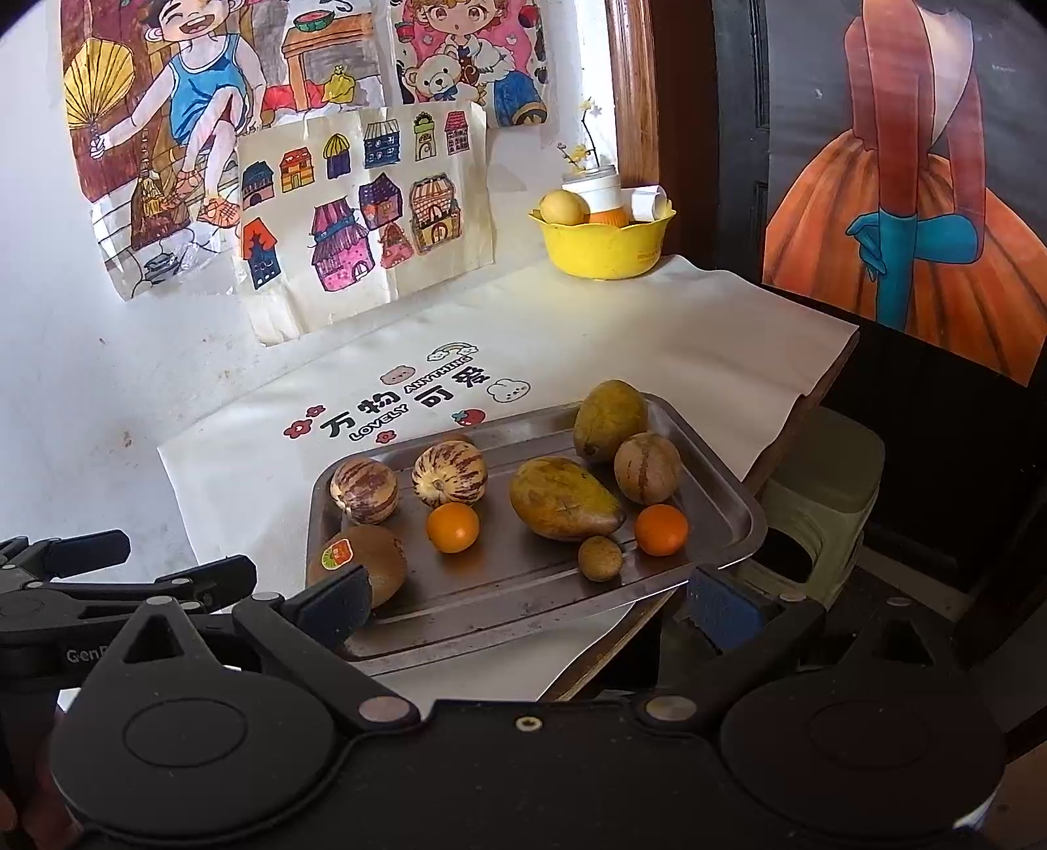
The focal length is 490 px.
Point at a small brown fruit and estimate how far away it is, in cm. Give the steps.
Position in the image: (599, 558)
Opposite edges: (601, 536), (601, 582)
Size in pixels = 582 - 536 = 46 px
True size: about 2.8 cm
Depth = focal length * true size / size in pixels = 490 * 2.8 / 46 = 29.8 cm
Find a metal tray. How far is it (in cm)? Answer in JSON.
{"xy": [733, 497], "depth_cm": 31.6}
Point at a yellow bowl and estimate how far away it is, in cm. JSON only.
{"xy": [606, 246], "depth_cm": 60.8}
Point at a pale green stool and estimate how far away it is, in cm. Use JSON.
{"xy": [825, 484], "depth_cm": 67.8}
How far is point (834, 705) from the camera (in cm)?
5.0
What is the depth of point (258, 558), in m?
0.33
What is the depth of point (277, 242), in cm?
47.4
